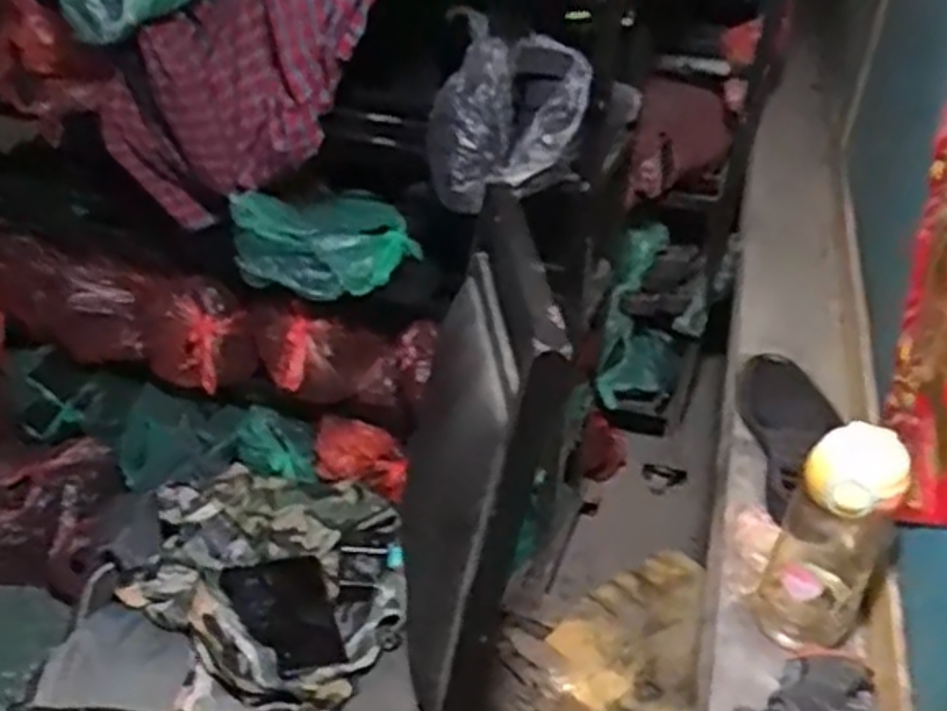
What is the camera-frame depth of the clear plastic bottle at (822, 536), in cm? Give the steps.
Edge pixels: (876, 424), (793, 649)
Actual size parallel to the image plane ~ 18.8 cm
Apparent size = sqrt((876 - 793)**2 + (649 - 424)**2) = 240 px
Focal length ~ 930 px
Depth = focal length * actual size / apparent size = 930 * 18.8 / 240 = 72.8 cm
